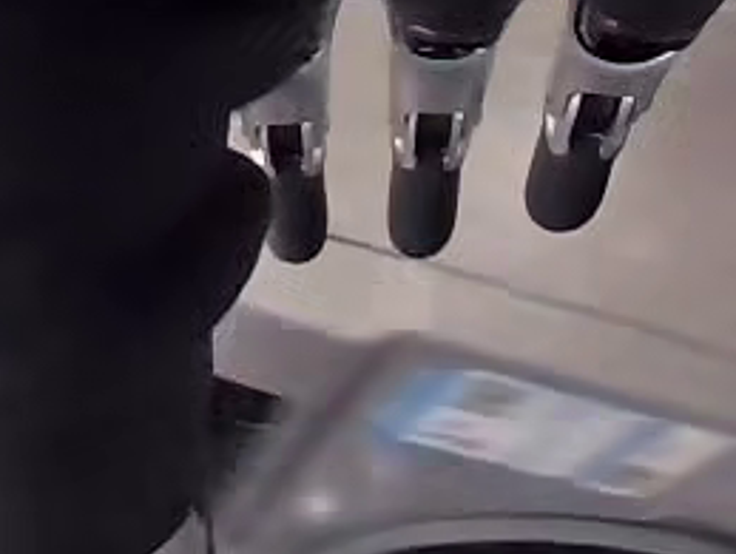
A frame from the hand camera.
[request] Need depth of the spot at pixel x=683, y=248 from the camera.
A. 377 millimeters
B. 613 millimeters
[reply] A
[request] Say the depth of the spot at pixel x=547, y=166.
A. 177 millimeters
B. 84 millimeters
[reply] A
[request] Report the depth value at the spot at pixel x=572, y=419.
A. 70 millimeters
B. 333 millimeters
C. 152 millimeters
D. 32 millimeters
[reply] B
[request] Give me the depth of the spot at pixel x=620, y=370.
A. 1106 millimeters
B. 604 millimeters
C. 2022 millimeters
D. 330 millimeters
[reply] D
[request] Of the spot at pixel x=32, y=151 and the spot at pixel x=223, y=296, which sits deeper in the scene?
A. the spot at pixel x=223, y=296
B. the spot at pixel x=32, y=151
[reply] A
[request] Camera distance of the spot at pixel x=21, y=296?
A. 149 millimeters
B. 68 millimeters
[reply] B
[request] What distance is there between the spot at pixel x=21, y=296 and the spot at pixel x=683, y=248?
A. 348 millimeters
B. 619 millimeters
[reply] A
